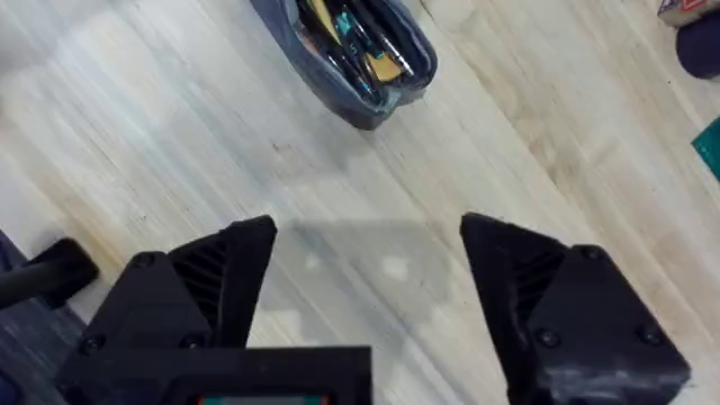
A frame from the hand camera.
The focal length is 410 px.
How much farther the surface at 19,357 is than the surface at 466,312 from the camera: 67 cm.
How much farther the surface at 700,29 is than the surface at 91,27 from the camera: 7 cm.
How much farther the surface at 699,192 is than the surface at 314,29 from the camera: 10 cm.
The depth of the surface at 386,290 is 42 cm.
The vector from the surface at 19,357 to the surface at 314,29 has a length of 128 cm.
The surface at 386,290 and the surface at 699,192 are 38 cm apart.
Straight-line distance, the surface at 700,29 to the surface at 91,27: 62 cm.
